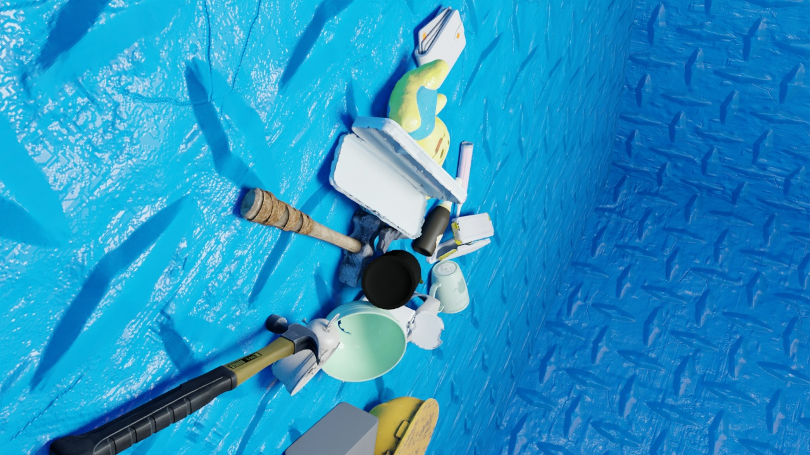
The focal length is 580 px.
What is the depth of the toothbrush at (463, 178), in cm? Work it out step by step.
Edges: (467, 141), (457, 217)
Actual size across the line of sight ≈ 17.2 cm
Size in pixels = sqrt((467 - 457)^2 + (217 - 141)^2) = 77 px
Depth = focal length * actual size / size in pixels = 580 * 17.2 / 77 = 129.6 cm
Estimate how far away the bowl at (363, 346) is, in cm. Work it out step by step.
Edges: (327, 359), (401, 359)
Actual size across the line of sight ≈ 12.3 cm
Size in pixels = 401 - 327 = 74 px
Depth = focal length * actual size / size in pixels = 580 * 12.3 / 74 = 96.4 cm
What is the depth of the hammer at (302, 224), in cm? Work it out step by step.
Edges: (245, 194), (373, 255)
Actual size across the line of sight ≈ 20.1 cm
Size in pixels = sqrt((373 - 245)^2 + (255 - 194)^2) = 142 px
Depth = focal length * actual size / size in pixels = 580 * 20.1 / 142 = 82.1 cm
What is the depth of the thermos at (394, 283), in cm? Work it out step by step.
Edges: (391, 250), (391, 309)
Actual size across the line of sight ≈ 10.2 cm
Size in pixels = 309 - 250 = 59 px
Depth = focal length * actual size / size in pixels = 580 * 10.2 / 59 = 100.3 cm
